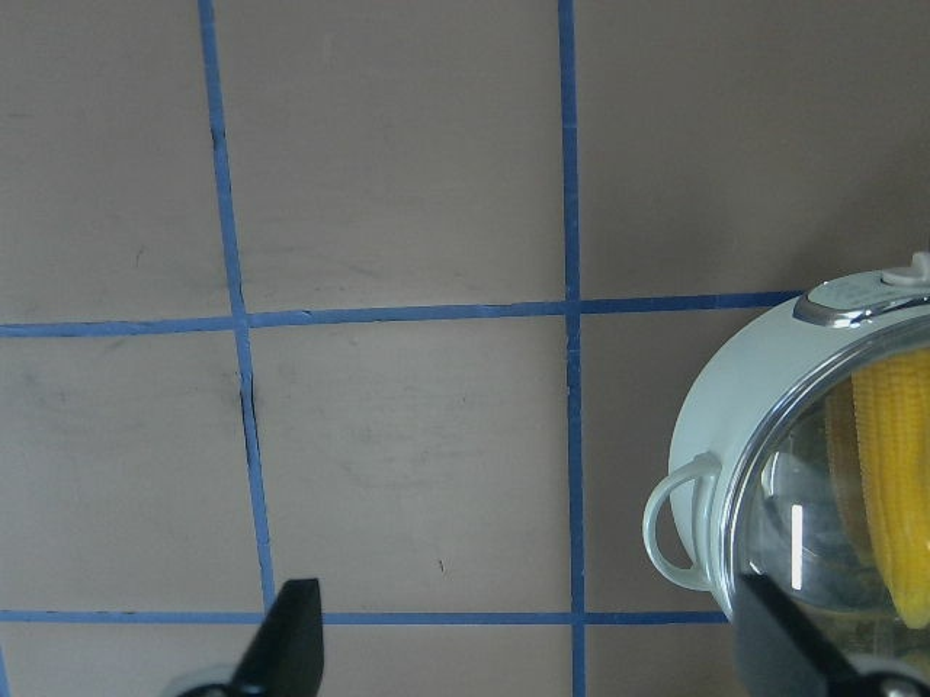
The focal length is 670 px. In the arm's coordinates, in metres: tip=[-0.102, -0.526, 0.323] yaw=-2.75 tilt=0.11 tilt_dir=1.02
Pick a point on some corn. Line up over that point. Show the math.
Corn: at (892, 385)
Going straight down, the gripper lands at: (525, 355)
Offset right in the picture ≈ 0.205 m
Offset up in the picture ≈ 0.001 m
Picture right, in the arm's axes = (cos(yaw), sin(yaw)) = (cos(-2.75), sin(-2.75)) = (-0.924, -0.382)
Picture up, in the arm's axes = (-sin(yaw), cos(yaw)) = (0.382, -0.924)
Move = offset right · picture right + offset up · picture up = 0.205 · (-0.924, -0.382) + 0.001 · (0.382, -0.924) = (-0.189, -0.079) m
New position = tip + move = (-0.102, -0.526) + (-0.189, -0.079) = (-0.291, -0.605) m
Length of the move = √((-0.189)² + (-0.079)²) = 0.205 m
Lined up to begin with (within 0.02 m)? 0.205 ≥ 0.02, so no
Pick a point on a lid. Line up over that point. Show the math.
Lid: at (829, 516)
Going straight down, the gripper lands at: (525, 355)
Offset right in the picture ≈ 0.199 m
Offset up in the picture ≈ -0.099 m
Picture right, in the arm's axes = (cos(yaw), sin(yaw)) = (cos(-2.75), sin(-2.75)) = (-0.924, -0.382)
Picture up, in the arm's axes = (-sin(yaw), cos(yaw)) = (0.382, -0.924)
Move = offset right · picture right + offset up · picture up = 0.199 · (-0.924, -0.382) + (-0.099) · (0.382, -0.924) = (-0.222, 0.015) m
New position = tip + move = (-0.102, -0.526) + (-0.222, 0.015) = (-0.324, -0.511) m
Length of the move = √((-0.222)² + 0.015²) = 0.223 m
Lined up to begin with (within 0.02 m)? 0.223 ≥ 0.02, so no
